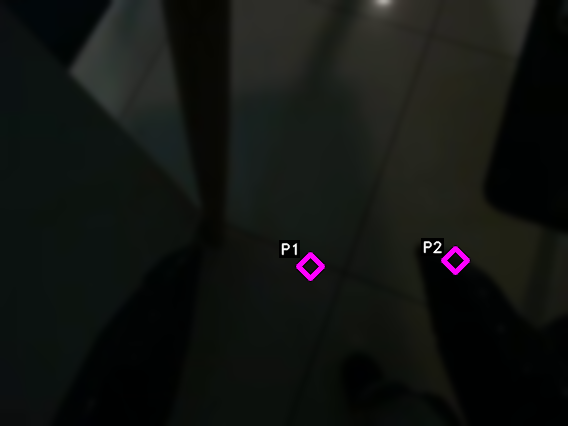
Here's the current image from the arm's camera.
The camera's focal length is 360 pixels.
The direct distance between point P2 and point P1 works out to 58.6 cm.
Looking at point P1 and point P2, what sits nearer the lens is point P2.
